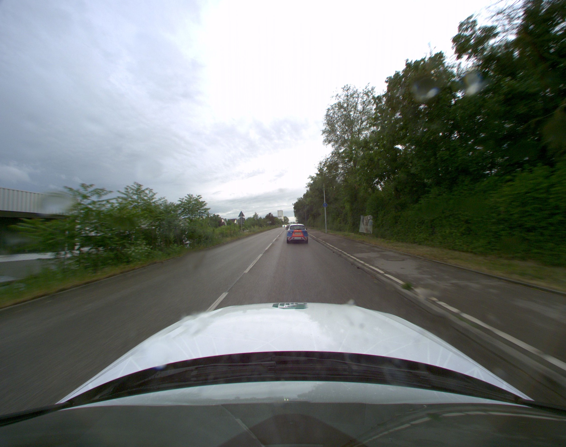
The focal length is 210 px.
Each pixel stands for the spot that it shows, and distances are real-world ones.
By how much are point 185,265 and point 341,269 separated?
587 cm

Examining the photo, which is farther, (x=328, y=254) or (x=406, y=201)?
(x=406, y=201)

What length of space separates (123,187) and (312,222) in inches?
1979

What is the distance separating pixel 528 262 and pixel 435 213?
4003mm

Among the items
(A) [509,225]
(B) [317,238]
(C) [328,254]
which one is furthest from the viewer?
(B) [317,238]

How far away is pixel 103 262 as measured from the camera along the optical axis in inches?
280

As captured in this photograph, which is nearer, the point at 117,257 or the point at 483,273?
the point at 483,273

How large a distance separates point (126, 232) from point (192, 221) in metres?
4.62

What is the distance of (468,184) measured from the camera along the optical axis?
8352 millimetres

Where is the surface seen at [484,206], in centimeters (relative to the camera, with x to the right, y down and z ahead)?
(664, -51, 712)

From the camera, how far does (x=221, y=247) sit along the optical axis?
14485mm

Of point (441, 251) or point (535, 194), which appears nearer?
point (535, 194)

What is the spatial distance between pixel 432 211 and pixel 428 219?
0.42 meters

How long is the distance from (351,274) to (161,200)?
32.3 feet

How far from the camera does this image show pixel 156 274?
21.9ft

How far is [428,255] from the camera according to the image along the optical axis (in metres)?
7.88

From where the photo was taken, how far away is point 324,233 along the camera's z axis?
92.2 ft

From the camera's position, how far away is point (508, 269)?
530cm

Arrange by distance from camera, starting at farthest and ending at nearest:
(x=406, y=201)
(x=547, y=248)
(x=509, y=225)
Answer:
(x=406, y=201) → (x=509, y=225) → (x=547, y=248)

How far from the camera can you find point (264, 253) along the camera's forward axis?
11067mm

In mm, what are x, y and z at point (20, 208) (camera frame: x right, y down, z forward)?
(-17345, -856, 13799)

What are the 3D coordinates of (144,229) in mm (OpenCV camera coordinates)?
(-6873, 348, 10202)

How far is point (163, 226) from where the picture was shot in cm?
1174
